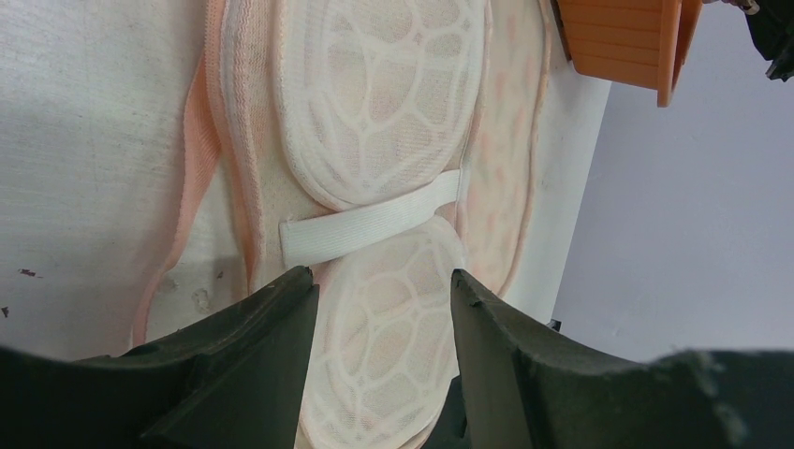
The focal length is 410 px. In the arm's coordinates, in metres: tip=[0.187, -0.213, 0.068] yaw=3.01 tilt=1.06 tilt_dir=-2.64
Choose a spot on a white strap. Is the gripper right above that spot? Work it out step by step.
White strap: at (323, 238)
Where the gripper would land: (288, 245)
Gap right in the image ≈ 0.015 m
Gap up in the image ≈ 0.000 m
Image right, in the arm's axes = (cos(yaw), sin(yaw)) = (cos(3.01), sin(3.01)) = (-0.991, 0.131)
Image up, in the arm's axes = (-sin(yaw), cos(yaw)) = (-0.131, -0.991)
Move = gap right × image right + gap up × image up = 0.015 × (-0.991, 0.131) + 0.000 × (-0.131, -0.991) = (-0.015, 0.002) m
Target = tip + move = (0.187, -0.213) + (-0.015, 0.002) = (0.172, -0.211) m
Length of the move = √((-0.015)² + 0.002²) = 0.015 m
Lined up (within 0.02 m)? 0.015 < 0.02, so yes
